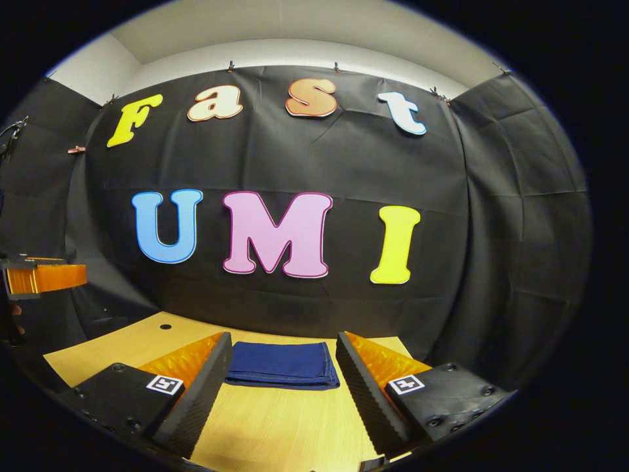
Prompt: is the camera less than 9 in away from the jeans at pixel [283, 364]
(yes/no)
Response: no

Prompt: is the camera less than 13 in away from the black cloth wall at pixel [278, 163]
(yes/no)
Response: no

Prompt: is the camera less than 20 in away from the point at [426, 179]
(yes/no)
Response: no

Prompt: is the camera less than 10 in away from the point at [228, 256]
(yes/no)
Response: no

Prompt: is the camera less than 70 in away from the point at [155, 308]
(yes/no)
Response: yes

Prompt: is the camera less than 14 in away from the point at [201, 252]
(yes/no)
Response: no

